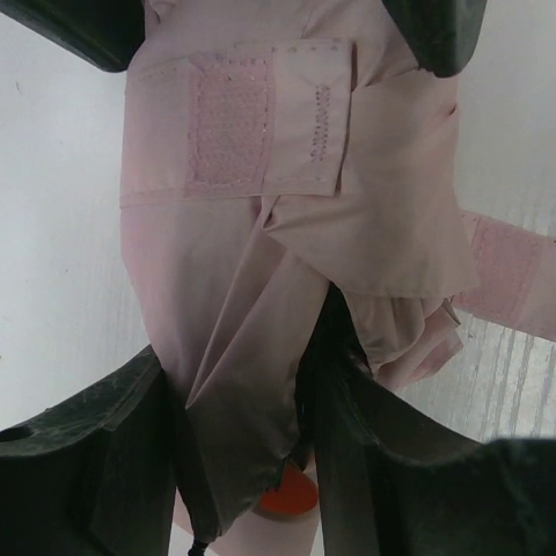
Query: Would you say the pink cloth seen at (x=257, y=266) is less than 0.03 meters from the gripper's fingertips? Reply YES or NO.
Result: NO.
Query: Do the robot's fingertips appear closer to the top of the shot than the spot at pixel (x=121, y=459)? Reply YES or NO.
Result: YES.
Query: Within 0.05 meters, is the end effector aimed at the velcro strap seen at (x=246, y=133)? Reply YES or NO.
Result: NO.
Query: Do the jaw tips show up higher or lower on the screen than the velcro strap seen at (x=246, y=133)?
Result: Lower.
